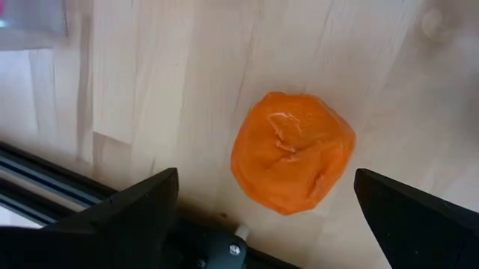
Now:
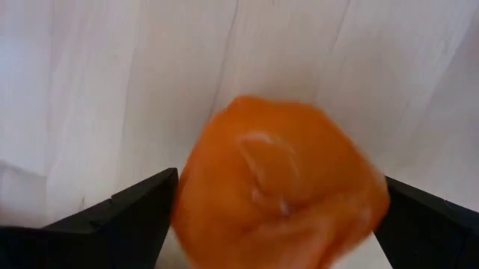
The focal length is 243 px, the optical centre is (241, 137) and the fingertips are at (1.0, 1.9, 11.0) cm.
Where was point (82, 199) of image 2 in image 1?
[153, 160]
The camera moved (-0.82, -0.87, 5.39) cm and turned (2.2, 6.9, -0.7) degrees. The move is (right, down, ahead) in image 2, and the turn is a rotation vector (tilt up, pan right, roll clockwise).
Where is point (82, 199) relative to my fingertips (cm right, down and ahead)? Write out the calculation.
In image 1: (153, 160)
Lens distortion: small
Corrected for the turn = (153, 160) rotated by (-2.2, -6.9, 0.7) degrees = (117, 170)
Parallax in x = 117 - 82 = 35 px
Pixels from centre = 117 - 241 = -124 px
Depth = (focal length * move right - pixels from centre * move ahead) / parallax = (243 * (-0.82) - (-124) * 5.39) / 35 = (-199.26 - (-668.36)) / 35 = 469.1 / 35 = 13.4 cm
Right of the camera: about -8.9 cm
Down from the camera: about 3.5 cm
From the fingertips = (right, down, depth) - fingertips = (-8.9, 3.5, 13.4) - (1.0, 1.9, 11.0) = (-9.9, 1.6, 2.4) cm
If I closed now, would that point be between the fingertips? no
